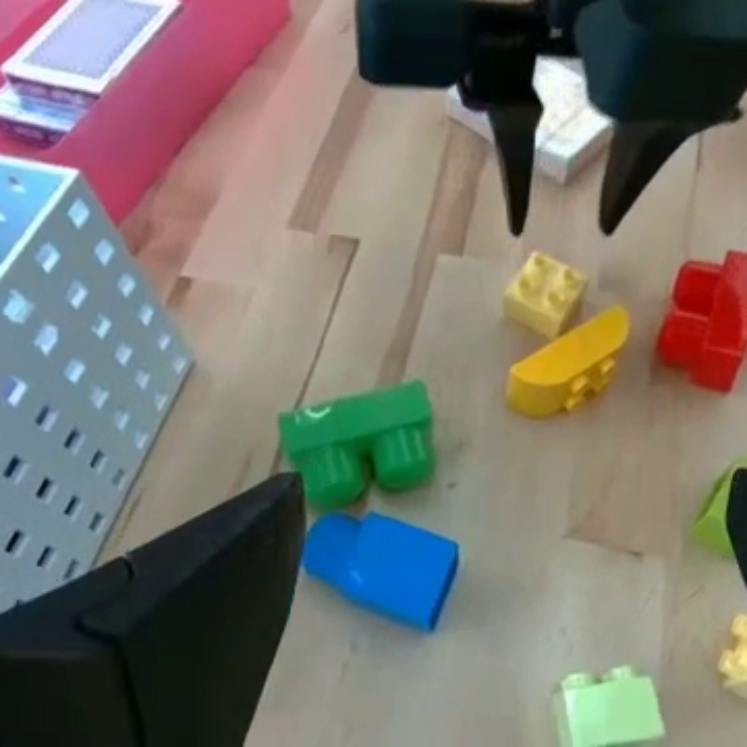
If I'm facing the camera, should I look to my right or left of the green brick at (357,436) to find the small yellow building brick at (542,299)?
left

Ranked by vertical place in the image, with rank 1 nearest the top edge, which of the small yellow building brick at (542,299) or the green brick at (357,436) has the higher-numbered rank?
the green brick

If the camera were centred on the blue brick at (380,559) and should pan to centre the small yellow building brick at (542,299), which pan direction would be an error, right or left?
left

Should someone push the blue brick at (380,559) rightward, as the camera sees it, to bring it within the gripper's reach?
yes

